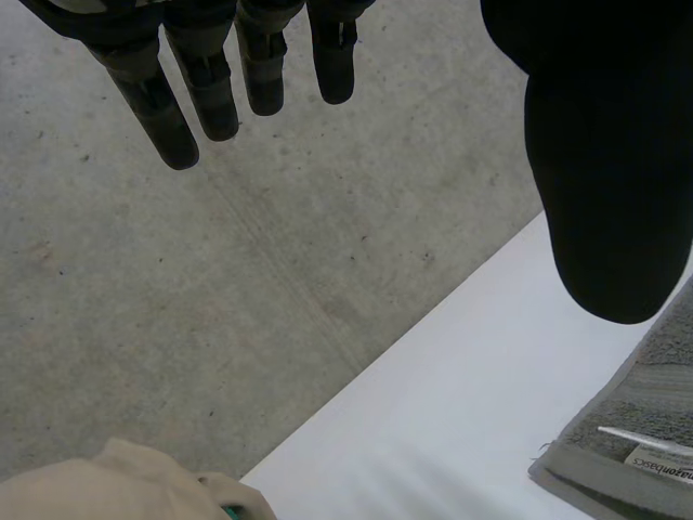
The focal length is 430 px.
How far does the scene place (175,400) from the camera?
58.7 centimetres

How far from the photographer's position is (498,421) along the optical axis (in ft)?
1.153

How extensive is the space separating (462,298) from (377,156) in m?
0.275

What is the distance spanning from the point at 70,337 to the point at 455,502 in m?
0.512

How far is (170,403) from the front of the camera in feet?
1.915

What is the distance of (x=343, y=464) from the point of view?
0.452 m

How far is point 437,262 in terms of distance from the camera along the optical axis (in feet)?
2.425

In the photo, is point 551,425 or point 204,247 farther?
point 204,247

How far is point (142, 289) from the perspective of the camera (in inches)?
23.10

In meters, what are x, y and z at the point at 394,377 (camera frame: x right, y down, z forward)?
(0.063, 0.152, 0.568)

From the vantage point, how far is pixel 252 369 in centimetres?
62.3

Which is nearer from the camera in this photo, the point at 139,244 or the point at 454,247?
the point at 139,244

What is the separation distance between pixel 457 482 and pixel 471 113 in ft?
2.190

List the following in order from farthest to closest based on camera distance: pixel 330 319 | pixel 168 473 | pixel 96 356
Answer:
pixel 330 319 → pixel 96 356 → pixel 168 473

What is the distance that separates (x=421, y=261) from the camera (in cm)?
72.9

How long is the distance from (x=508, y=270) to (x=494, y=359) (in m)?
0.245

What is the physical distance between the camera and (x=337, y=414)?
1.927 ft

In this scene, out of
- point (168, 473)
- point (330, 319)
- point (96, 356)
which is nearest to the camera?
point (168, 473)

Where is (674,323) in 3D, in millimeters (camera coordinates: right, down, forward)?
(252, 46, 325)

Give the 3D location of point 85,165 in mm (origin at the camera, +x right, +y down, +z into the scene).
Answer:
(-360, -135, 579)

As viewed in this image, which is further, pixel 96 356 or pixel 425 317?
pixel 425 317

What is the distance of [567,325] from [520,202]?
45.1cm

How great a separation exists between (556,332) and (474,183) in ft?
1.392
